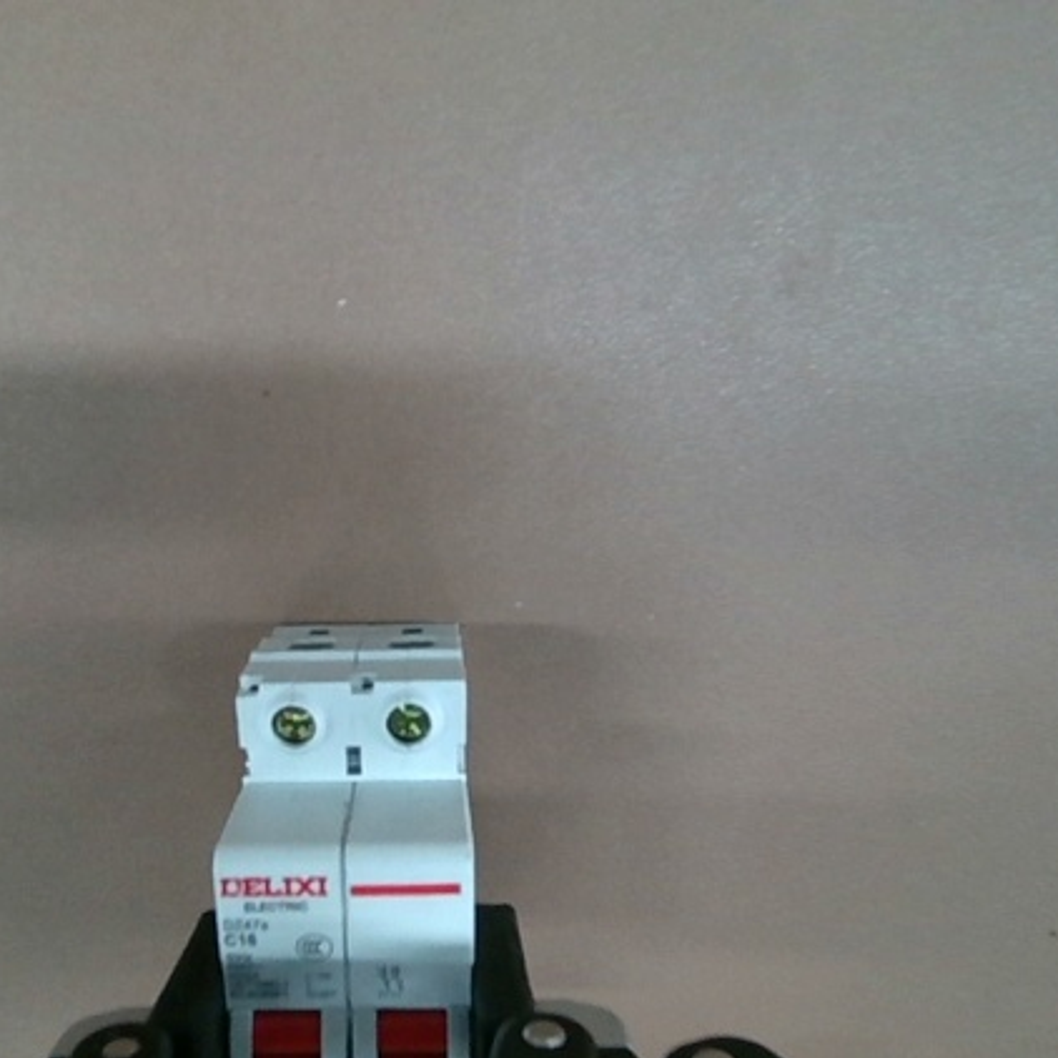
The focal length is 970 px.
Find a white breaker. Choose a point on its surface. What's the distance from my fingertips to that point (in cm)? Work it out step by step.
Where the fingertips would meet: pixel (355, 959), depth ≈ 16.4 cm
White breaker: pixel (344, 863), depth ≈ 13.5 cm
Ahead = object depth − fingertip depth = 13.5 − 16.4 = -2.9 cm
Right of the fingertips ≈ 0.0 cm
Down from the fingertips ≈ -2.4 cm
Straight-line distance = √(ahead² + right² + down²) = √((-2.9)² + 0.0² + (-2.4)²) = 3.8 cm
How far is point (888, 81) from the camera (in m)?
0.165
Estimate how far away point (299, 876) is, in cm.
13.5
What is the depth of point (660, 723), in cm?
19.5
